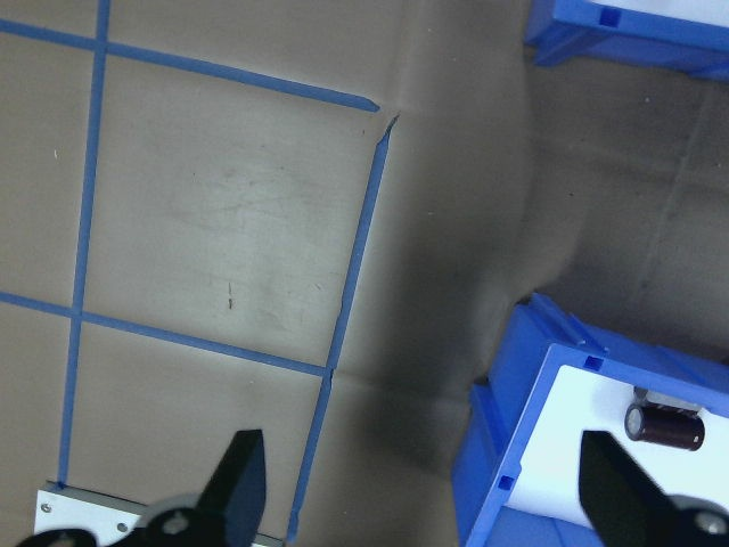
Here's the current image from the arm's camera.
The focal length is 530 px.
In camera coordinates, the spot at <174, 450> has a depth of 51.3 cm.
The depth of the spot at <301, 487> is 51.3 cm.
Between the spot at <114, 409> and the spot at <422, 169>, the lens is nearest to the spot at <422, 169>.
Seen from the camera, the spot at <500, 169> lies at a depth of 42.8 cm.
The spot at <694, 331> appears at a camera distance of 45.0 cm.
